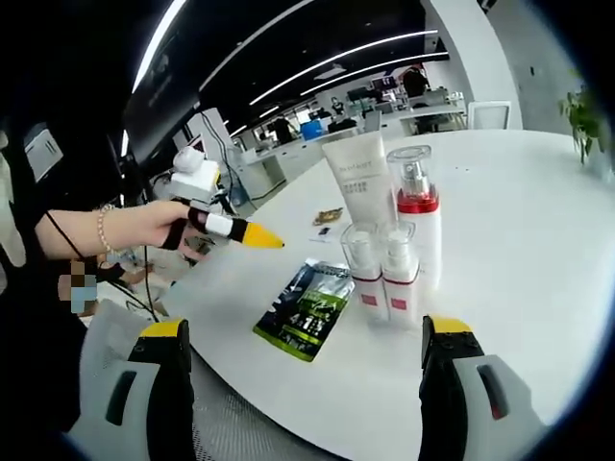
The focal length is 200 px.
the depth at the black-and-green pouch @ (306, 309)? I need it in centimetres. Approximately 26.2 centimetres.
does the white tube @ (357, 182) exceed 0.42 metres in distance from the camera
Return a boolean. False
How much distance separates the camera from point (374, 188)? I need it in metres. I'd say 0.176 metres.
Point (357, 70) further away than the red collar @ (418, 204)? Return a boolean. True
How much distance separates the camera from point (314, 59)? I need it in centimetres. It's roughly 346.0 centimetres from the lens.
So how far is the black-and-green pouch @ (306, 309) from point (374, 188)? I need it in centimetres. Roughly 18.1 centimetres.
